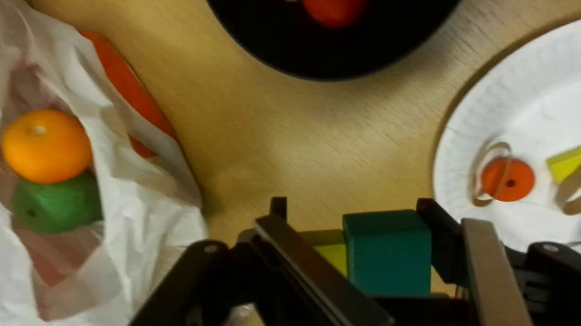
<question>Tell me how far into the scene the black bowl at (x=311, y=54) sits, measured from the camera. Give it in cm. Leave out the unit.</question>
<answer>25.1</answer>
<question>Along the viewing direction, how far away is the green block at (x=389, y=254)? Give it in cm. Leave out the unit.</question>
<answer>13.8</answer>
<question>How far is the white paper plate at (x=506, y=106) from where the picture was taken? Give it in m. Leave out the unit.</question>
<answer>0.263</answer>
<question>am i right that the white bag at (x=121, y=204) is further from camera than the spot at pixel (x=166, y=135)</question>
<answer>No</answer>
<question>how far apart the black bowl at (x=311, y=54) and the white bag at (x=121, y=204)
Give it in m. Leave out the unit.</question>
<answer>0.174</answer>
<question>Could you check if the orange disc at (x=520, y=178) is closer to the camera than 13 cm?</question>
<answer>No</answer>
